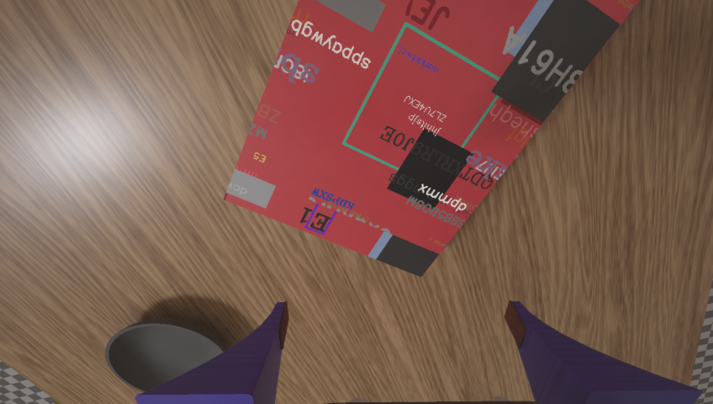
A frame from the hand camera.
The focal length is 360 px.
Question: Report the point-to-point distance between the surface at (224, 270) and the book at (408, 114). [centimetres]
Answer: 20 centimeters

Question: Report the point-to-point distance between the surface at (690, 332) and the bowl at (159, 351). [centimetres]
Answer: 52 centimeters

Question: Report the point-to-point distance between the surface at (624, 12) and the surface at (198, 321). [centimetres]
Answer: 38 centimeters

